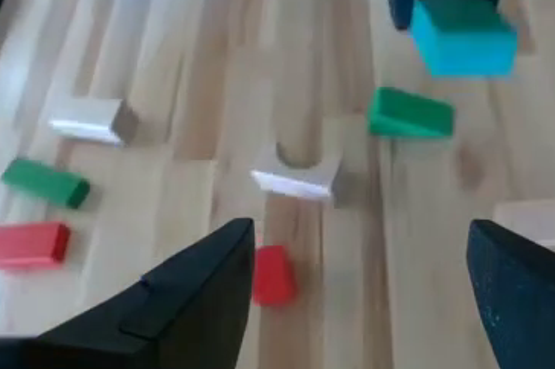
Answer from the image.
Gust hitting the green block seen at x=63, y=186 on its outward-facing side: would it move right or left in the photo? Answer: Right
Would a line sliding down from the top of the photo reach the green block seen at x=63, y=186 before the plain wooden block seen at x=99, y=121? Answer: No
Suppose the green block seen at x=63, y=186 is slid to the left in the camera's view while the gripper stays still. Relative to the gripper, is the green block seen at x=63, y=186 moving toward it or away from it? Answer: Away from it
A person stands in front of the camera, facing it. Which of their hands, left or right, is farther from the plain wooden block seen at x=99, y=121? Answer: Left
